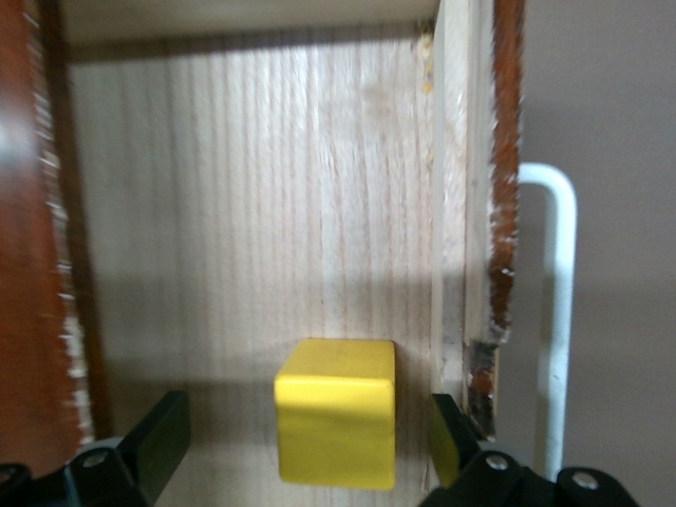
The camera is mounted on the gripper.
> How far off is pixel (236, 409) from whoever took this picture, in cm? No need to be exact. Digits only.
23
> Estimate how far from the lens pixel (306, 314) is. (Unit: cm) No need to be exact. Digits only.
21
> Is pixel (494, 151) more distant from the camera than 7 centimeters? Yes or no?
yes
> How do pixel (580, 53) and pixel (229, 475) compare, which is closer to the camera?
pixel (229, 475)
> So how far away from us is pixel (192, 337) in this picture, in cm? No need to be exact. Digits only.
23
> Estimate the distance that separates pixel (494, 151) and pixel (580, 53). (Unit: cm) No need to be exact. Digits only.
22
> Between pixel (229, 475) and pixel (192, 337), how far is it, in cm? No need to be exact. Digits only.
8
